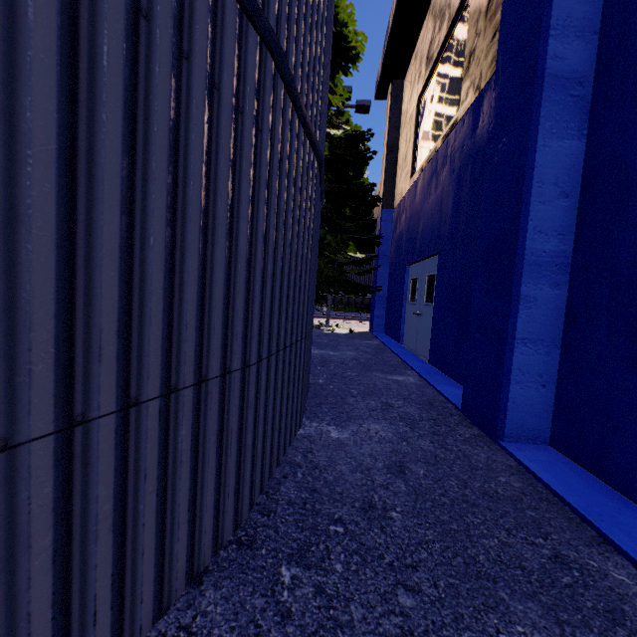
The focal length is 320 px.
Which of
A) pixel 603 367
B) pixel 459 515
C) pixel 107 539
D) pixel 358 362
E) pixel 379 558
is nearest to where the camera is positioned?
pixel 107 539

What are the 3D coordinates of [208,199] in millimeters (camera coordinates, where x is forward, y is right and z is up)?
(1402, -484, 524)

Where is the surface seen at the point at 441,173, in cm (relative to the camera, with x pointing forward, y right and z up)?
(723, 279, 329)

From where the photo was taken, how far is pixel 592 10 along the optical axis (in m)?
2.95

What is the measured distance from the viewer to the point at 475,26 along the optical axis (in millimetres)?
5871

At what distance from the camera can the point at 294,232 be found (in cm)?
253

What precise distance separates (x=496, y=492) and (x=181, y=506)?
228cm

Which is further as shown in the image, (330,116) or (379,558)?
(330,116)

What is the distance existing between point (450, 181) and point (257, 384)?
21.2 feet

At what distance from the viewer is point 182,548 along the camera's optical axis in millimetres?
1442

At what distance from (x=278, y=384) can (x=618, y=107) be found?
3.66m

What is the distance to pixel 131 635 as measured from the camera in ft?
3.98

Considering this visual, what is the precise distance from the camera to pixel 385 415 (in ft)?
12.8

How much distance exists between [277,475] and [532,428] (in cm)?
262

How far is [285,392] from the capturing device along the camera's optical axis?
2.65 meters

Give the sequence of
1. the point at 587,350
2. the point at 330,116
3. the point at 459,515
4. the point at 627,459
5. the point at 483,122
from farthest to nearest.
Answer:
the point at 330,116 > the point at 483,122 > the point at 587,350 > the point at 627,459 > the point at 459,515

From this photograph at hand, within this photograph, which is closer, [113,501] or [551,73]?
[113,501]

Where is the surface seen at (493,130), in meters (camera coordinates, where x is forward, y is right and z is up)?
(3.85, 2.11, 2.27)

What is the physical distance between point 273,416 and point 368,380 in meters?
3.40

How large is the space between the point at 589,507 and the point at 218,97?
3.42m

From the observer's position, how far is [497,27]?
5004 millimetres

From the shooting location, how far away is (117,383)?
1.07 m

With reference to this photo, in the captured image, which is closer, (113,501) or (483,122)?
(113,501)
